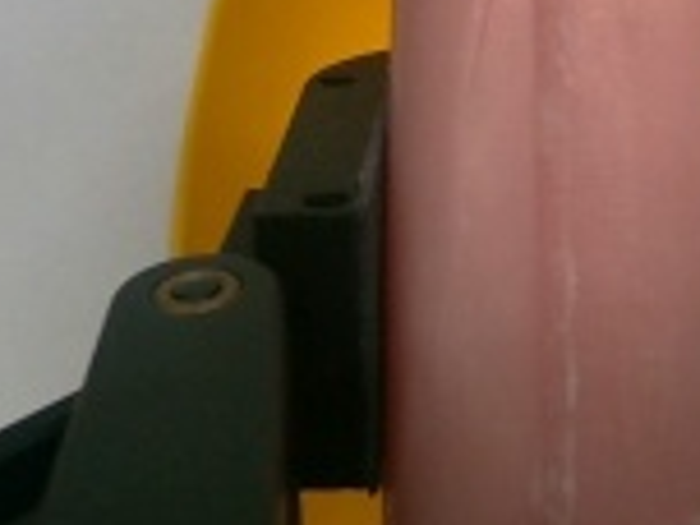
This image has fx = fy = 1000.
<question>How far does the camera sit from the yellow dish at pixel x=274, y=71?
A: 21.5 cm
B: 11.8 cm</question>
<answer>B: 11.8 cm</answer>
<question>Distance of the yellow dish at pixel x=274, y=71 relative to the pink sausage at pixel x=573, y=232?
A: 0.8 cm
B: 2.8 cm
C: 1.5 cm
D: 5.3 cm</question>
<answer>D: 5.3 cm</answer>
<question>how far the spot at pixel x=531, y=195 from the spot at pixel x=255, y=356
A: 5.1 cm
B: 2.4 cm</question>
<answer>B: 2.4 cm</answer>
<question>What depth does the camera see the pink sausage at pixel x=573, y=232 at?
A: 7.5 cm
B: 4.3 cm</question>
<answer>A: 7.5 cm</answer>
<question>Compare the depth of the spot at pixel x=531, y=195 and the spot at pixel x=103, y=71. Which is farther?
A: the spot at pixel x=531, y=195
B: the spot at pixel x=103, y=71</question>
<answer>B: the spot at pixel x=103, y=71</answer>
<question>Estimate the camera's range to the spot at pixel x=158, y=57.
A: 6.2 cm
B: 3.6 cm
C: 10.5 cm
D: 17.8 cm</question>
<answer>D: 17.8 cm</answer>
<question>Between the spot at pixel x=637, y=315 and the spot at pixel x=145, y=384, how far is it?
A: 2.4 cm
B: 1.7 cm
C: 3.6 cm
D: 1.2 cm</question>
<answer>C: 3.6 cm</answer>
